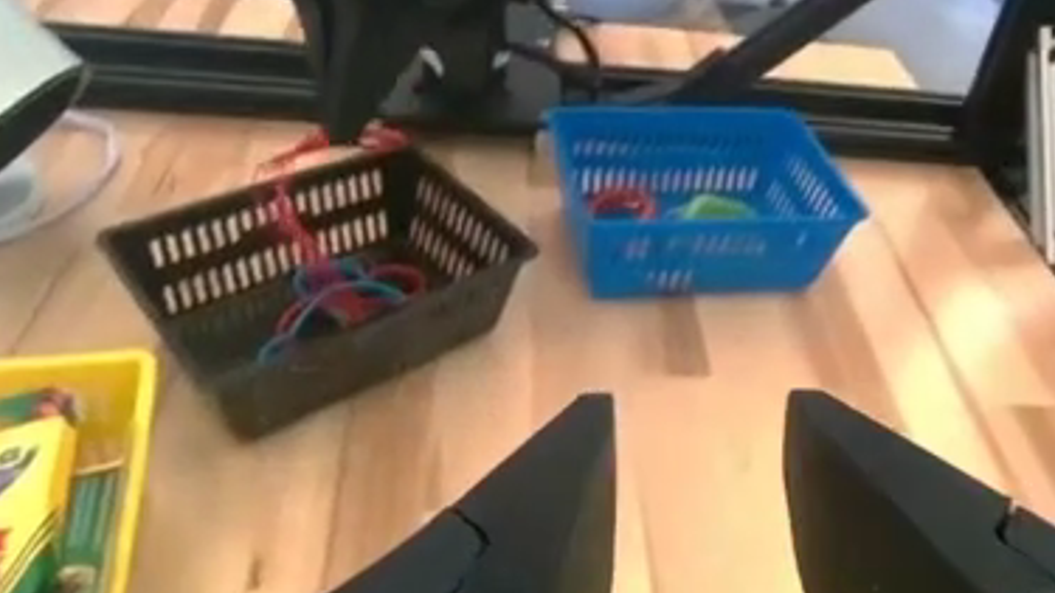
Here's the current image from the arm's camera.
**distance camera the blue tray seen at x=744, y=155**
0.558 meters

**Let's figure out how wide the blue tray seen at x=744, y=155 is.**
0.157 meters

